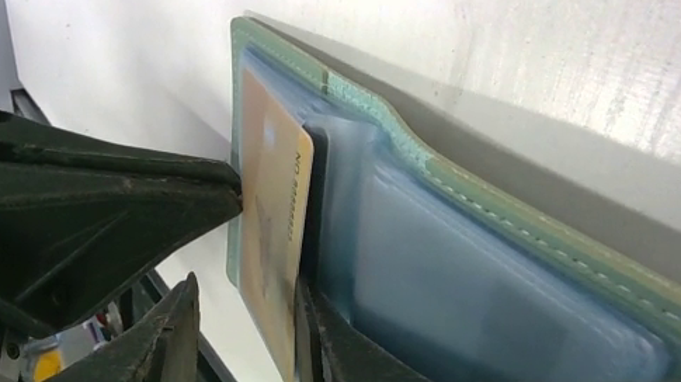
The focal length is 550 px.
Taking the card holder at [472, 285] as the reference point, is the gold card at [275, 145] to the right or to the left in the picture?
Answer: Left.
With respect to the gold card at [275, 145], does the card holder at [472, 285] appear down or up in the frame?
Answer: Down.
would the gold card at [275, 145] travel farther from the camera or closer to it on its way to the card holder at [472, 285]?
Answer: Closer.
